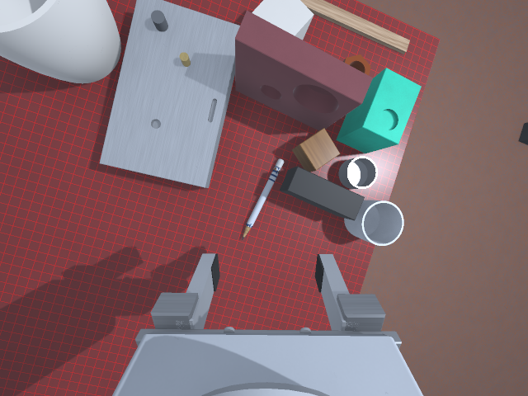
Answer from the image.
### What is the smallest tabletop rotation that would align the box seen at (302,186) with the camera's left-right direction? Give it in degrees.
23

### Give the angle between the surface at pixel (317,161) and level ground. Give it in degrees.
1

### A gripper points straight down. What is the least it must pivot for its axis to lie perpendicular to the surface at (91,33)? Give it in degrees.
87

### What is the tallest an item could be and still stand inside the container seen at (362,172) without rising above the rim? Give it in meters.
0.016

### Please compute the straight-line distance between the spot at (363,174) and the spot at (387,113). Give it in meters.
0.076

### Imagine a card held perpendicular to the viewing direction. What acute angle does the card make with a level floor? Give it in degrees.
7

